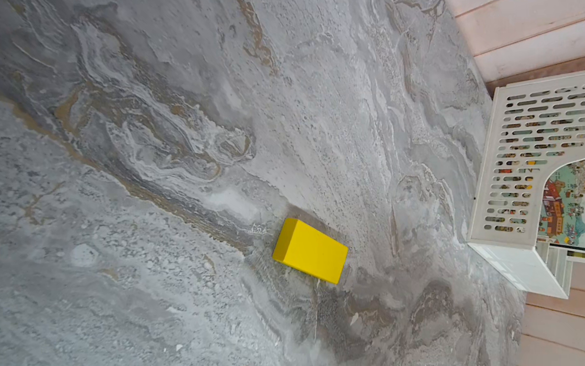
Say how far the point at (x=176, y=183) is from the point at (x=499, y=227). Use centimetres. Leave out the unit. 41.9
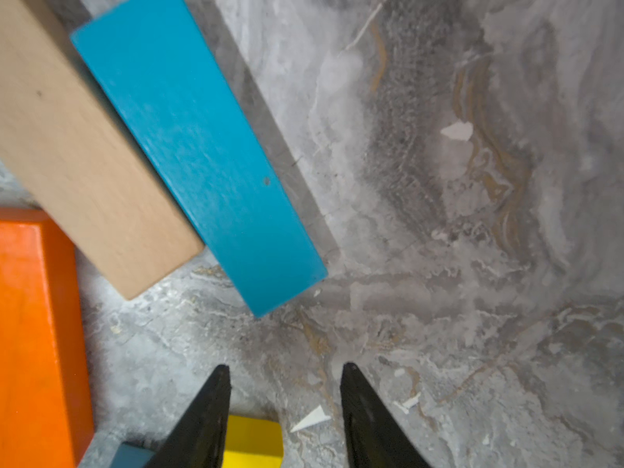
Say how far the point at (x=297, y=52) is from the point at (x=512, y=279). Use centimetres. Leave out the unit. 12.9
